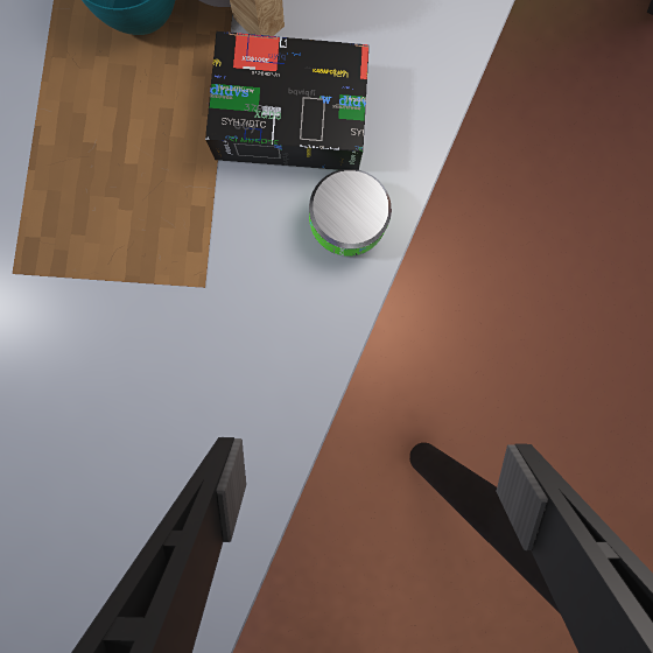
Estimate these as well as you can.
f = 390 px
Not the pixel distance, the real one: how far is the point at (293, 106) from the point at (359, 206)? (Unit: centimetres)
12

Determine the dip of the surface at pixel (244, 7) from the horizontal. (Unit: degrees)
90

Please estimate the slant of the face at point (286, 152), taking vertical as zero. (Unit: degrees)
0

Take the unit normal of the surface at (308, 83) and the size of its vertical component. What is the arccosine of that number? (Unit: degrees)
0

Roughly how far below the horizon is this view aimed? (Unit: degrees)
84

